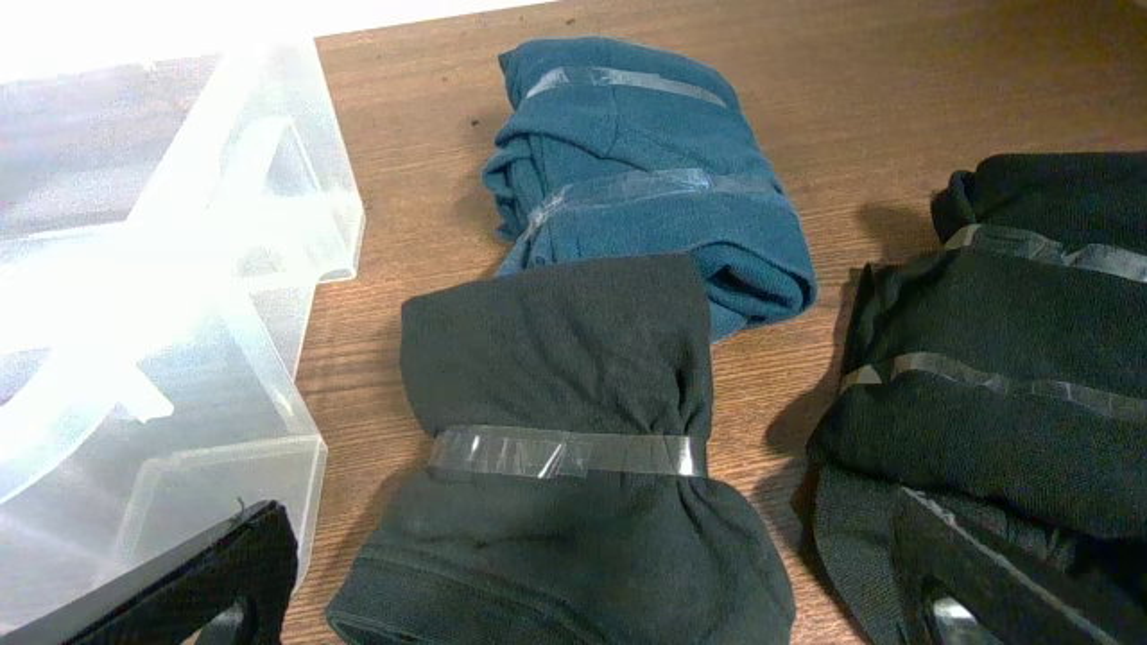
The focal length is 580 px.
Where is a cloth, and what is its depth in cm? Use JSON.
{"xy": [603, 128], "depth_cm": 27.3}
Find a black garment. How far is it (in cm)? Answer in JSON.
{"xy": [1029, 455], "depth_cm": 17.5}
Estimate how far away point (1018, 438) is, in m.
0.180
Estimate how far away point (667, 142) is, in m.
0.275
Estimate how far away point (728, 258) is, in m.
0.228
